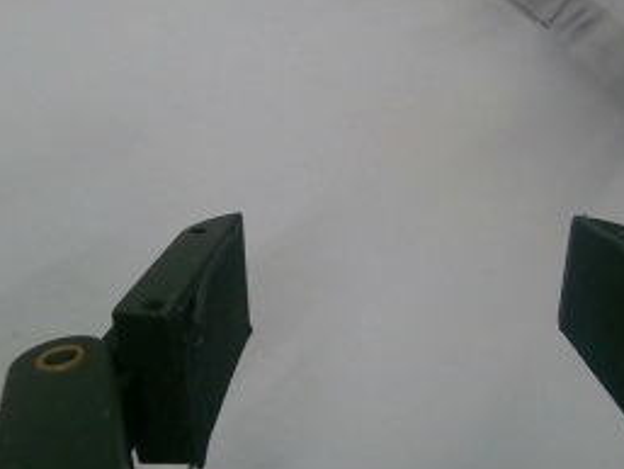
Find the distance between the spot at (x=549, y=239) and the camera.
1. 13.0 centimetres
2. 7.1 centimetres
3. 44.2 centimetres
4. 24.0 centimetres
4
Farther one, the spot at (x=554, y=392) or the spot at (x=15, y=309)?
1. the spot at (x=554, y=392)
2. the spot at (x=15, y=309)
1
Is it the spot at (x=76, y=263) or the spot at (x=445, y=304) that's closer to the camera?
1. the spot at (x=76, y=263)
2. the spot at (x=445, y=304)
1
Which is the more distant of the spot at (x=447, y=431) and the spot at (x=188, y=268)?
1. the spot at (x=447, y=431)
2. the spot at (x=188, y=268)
1
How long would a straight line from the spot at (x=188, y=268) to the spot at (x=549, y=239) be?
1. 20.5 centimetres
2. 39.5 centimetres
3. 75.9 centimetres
1
